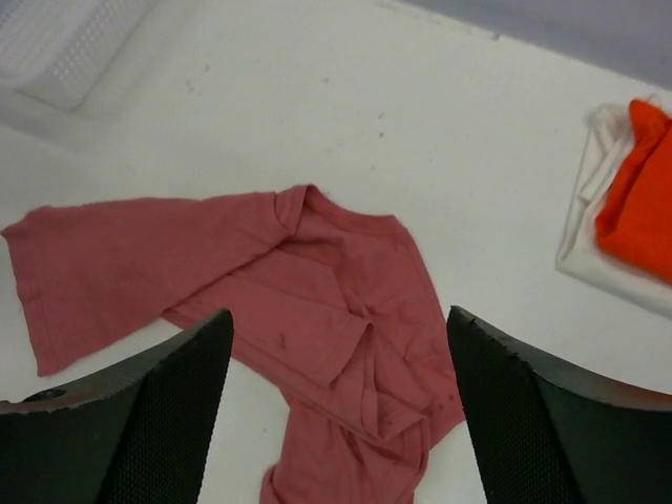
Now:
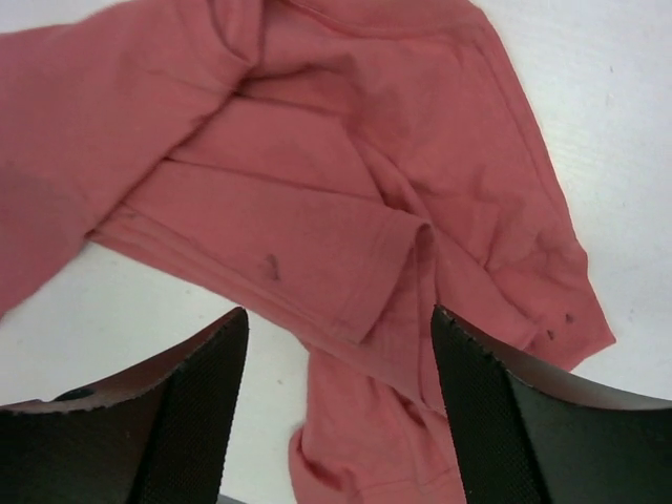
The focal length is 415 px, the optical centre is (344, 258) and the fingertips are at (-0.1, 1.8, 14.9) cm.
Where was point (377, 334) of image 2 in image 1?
[339, 382]
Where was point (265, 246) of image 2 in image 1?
[279, 328]
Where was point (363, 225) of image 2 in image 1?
[338, 321]
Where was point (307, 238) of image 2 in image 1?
[305, 326]
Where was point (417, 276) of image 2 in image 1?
[364, 356]
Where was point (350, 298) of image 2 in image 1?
[326, 360]
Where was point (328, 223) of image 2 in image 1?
[318, 318]
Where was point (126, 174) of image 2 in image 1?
[204, 279]
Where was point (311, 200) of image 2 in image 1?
[310, 305]
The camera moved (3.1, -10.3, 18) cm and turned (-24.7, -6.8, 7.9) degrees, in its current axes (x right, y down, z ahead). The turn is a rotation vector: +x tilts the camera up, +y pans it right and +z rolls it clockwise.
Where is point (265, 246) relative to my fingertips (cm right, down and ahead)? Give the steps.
Same point in image 1: (279, 328)
Lens distortion: small
Without the rotation = (279, 328) rotated by (24.7, 6.8, -7.9) degrees = (326, 151)
Shift in y = 151 − 246 = -95 px
Pixels from centre = 151 − 258 = -107 px
Depth = (focal length × move down − pixels from centre × move ahead) ÷ shift = (415 × (-10.3) − (-107) × 18) ÷ (-95) = (-4274.5 − (-1926)) ÷ (-95) = -2348.5 ÷ (-95) = 24.7 cm
Right of the camera = (x − centre x) × depth ÷ focal length = (265 − 344) × 24.7 ÷ 415 = -4.7 cm
Down from the camera = (y − centre y) × depth ÷ focal length = (246 − 258) × 24.7 ÷ 415 = -0.7 cm
Offset = (right, down, depth) − fingertips = (-4.7, -0.7, 24.7) − (-0.1, 1.8, 14.9) = (-4.6, -2.5, 9.8) cm
Between the fingers? no
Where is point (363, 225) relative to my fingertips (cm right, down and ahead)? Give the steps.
Same point in image 1: (338, 321)
Lens distortion: small
Without the rotation = (338, 321) rotated by (24.7, 6.8, -7.9) degrees = (385, 135)
Shift in y = 135 − 225 = -90 px
Pixels from centre = 135 − 258 = -123 px
Depth = (focal length × move down − pixels from centre × move ahead) ÷ shift = (415 × (-10.3) − (-123) × 18) ÷ (-90) = (-4274.5 − (-2214)) ÷ (-90) = -2060.5 ÷ (-90) = 22.9 cm
Right of the camera = (x − centre x) × depth ÷ focal length = (363 − 344) × 22.9 ÷ 415 = 1.0 cm
Down from the camera = (y − centre y) × depth ÷ focal length = (225 − 258) × 22.9 ÷ 415 = -1.8 cm
Offset = (right, down, depth) − fingertips = (1.0, -1.8, 22.9) − (-0.1, 1.8, 14.9) = (1.1, -3.6, 8.0) cm
Between the fingers? no
